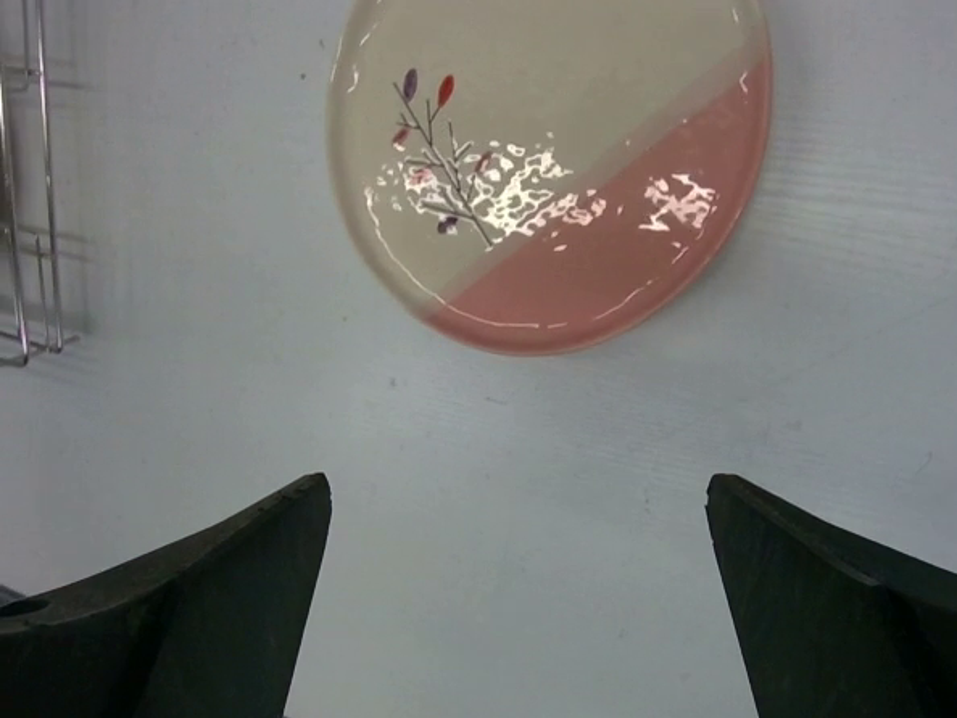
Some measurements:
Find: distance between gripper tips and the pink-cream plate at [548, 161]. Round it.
about 19 cm
